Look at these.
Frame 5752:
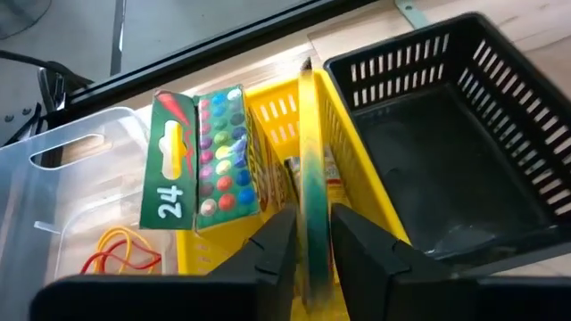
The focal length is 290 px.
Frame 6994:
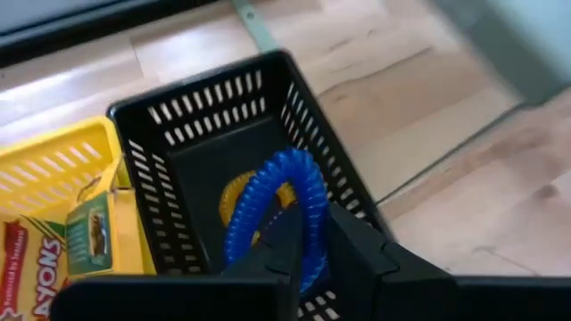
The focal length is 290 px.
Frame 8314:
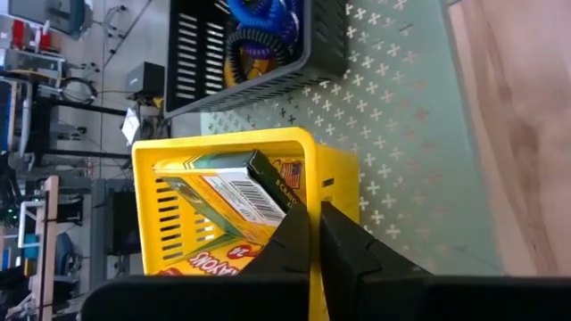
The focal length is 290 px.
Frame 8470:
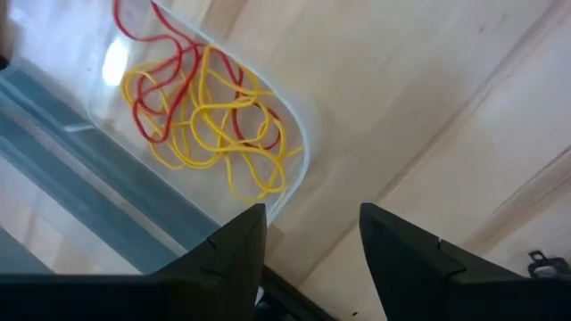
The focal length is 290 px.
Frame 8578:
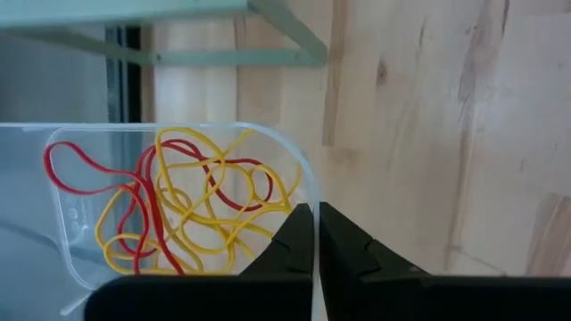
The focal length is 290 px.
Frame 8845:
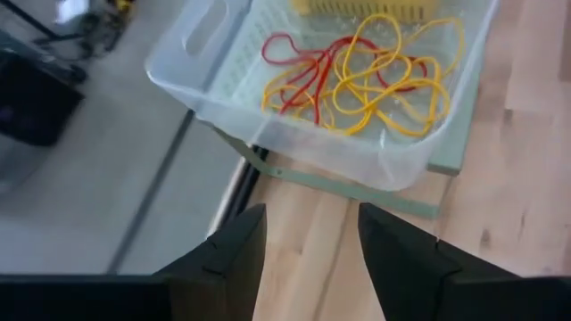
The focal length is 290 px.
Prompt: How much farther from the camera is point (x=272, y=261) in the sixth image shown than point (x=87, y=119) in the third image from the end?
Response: 0.110 m.

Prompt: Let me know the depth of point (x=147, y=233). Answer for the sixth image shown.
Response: About 1.521 m.

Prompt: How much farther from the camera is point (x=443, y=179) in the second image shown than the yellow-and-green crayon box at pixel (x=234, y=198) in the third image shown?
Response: 0.077 m.

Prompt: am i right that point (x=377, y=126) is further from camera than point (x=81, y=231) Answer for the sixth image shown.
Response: No.

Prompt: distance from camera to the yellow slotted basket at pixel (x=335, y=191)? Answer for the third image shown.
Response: About 0.121 m.

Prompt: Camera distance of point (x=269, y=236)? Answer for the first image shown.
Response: About 0.076 m.

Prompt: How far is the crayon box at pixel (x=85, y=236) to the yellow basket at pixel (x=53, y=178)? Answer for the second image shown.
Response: About 0.056 m.

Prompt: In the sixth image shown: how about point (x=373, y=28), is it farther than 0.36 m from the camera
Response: No.

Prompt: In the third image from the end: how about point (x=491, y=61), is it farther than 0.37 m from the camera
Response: No.

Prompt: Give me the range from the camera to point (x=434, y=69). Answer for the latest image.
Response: About 0.207 m.

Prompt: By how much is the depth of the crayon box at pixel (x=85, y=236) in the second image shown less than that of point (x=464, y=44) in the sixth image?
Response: 0.068 m.

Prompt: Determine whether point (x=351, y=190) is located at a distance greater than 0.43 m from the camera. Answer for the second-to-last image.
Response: No.

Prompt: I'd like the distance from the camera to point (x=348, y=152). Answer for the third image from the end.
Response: About 0.189 m.

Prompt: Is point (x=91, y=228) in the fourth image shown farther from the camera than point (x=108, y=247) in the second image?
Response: Yes.

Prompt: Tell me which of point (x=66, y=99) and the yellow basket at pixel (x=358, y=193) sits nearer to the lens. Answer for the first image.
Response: The yellow basket at pixel (x=358, y=193).

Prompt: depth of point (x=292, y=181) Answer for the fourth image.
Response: About 0.206 m.

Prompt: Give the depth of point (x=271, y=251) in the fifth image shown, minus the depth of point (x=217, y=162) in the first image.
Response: -0.053 m.

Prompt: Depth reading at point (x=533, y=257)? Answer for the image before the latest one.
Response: About 0.223 m.

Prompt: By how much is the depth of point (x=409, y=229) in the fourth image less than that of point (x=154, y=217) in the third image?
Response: 0.095 m.

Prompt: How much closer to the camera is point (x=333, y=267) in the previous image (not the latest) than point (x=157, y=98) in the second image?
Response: 0.090 m.

